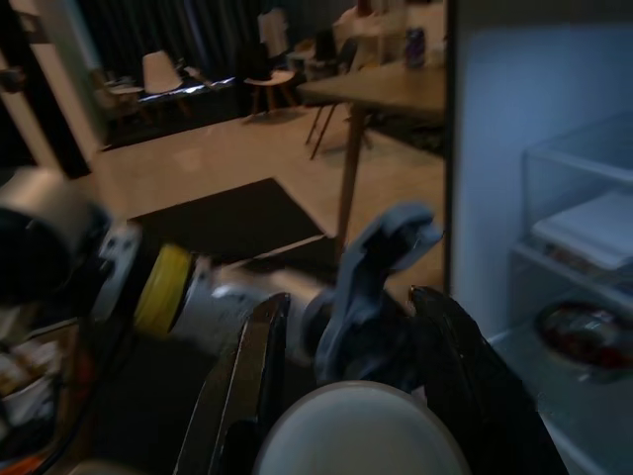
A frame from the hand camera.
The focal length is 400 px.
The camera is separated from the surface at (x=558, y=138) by 54 centimeters.
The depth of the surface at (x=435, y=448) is 7 centimeters.
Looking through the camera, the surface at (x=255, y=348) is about 8 centimeters away.
